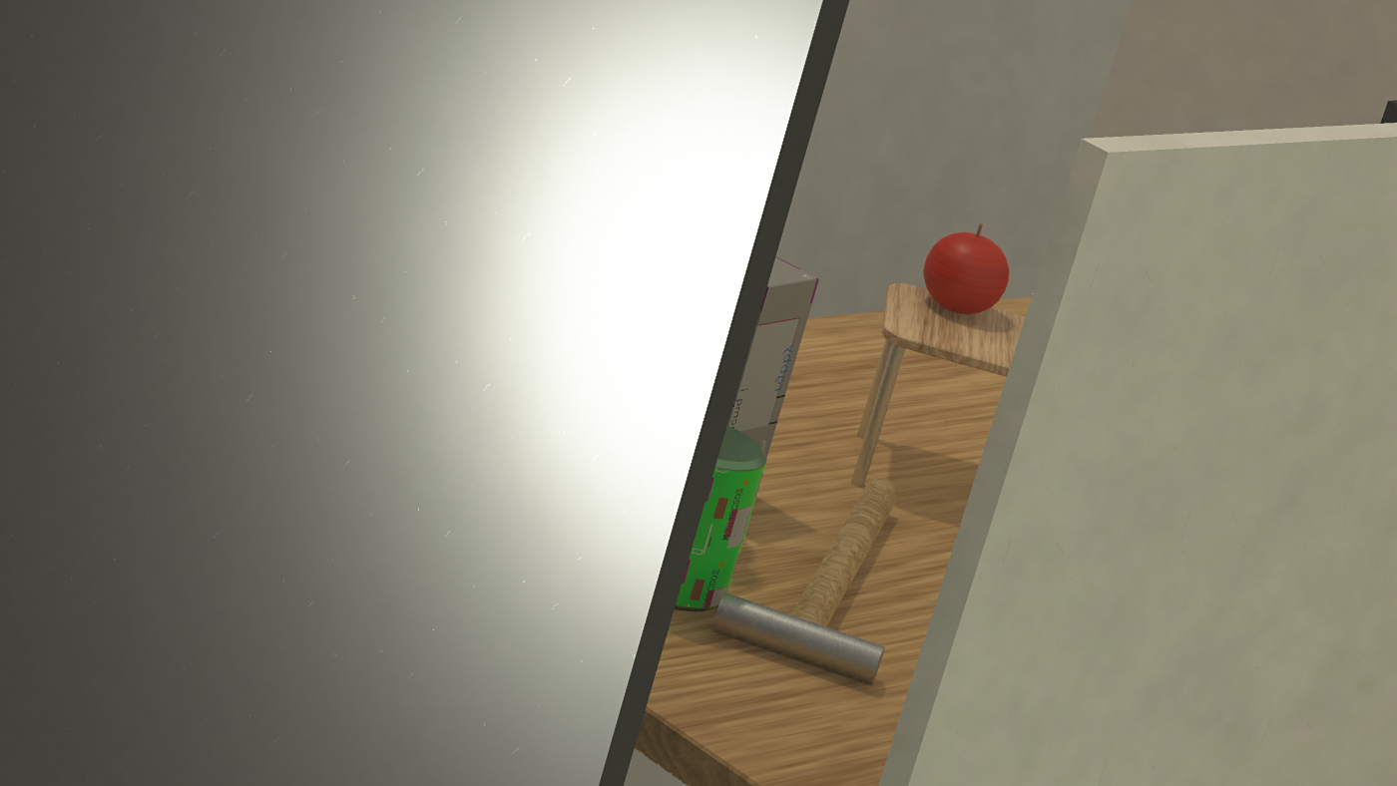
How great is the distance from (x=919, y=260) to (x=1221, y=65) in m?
1.995

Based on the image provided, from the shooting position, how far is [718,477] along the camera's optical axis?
2.563 m

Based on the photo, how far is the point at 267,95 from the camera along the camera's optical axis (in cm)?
221.8

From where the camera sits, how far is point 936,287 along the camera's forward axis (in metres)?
2.911

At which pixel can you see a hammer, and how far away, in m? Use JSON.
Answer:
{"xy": [819, 600], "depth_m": 2.610}

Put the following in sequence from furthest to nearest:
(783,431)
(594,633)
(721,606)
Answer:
(783,431), (721,606), (594,633)

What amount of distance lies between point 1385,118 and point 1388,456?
1261mm

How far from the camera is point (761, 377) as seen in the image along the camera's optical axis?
9.063ft

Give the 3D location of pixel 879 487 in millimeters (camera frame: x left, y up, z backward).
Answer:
(-130, -68, -2834)

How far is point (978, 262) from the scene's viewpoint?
2899mm

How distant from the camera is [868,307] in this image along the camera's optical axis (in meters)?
3.859

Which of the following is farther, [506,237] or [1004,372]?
[1004,372]

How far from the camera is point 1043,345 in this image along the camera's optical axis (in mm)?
2197

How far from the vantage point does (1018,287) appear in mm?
4023

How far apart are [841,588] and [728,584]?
3.39 inches

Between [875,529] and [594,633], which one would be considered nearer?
[594,633]

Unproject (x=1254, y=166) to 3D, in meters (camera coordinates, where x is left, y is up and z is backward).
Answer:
(-0.319, 0.130, -2.265)

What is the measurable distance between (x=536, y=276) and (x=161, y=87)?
1.059 ft
